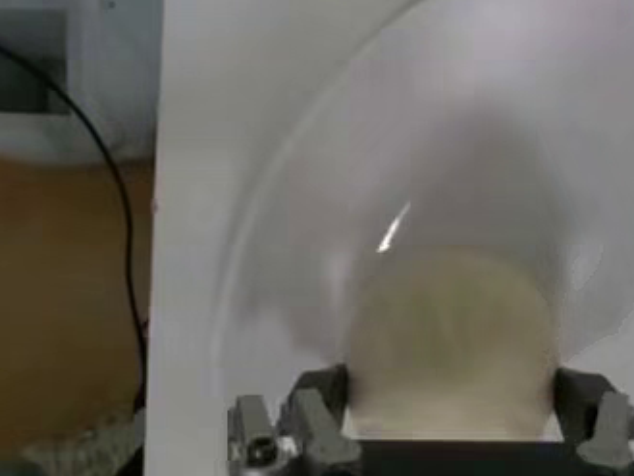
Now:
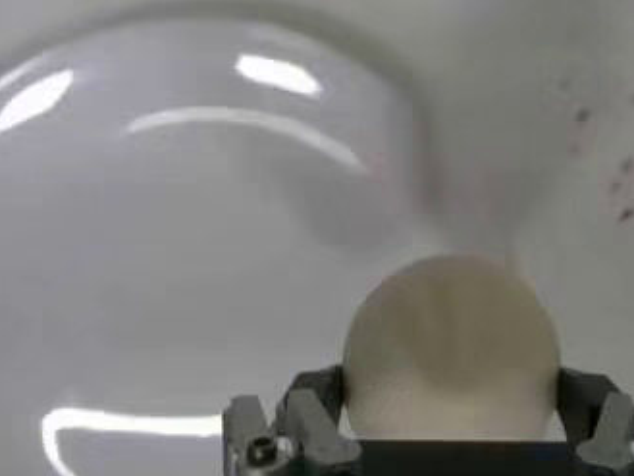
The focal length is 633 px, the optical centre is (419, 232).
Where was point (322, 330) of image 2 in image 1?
out of view
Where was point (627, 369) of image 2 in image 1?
out of view
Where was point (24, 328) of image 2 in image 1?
hidden
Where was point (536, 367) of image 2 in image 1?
moved
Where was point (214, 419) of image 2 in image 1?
out of view
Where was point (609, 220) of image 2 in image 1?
out of view
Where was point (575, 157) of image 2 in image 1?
out of view
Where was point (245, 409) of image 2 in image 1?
on the gripper
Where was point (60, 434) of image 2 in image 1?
out of view
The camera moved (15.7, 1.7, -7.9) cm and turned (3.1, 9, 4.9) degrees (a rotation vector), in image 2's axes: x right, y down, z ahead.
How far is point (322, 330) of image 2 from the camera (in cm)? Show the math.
Match in image 1: out of view, so can't triangulate
Depth: about 33.8 cm
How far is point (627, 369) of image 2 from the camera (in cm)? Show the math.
Match in image 1: out of view, so can't triangulate
Depth: about 36.5 cm
